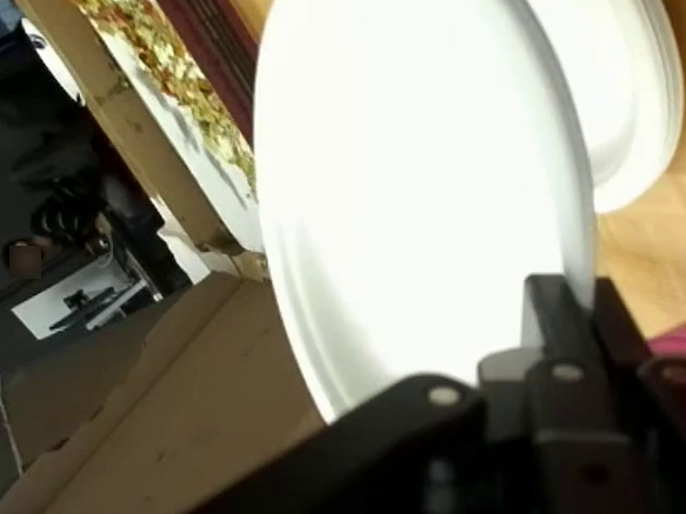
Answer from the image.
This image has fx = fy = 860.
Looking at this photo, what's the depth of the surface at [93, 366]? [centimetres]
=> 127.9 centimetres
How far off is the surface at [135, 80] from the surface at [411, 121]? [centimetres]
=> 76.7 centimetres
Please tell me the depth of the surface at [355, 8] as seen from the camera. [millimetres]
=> 210 millimetres
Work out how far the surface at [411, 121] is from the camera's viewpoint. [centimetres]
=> 21.5 centimetres
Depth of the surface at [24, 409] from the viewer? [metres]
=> 1.244 metres
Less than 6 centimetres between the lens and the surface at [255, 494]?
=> no
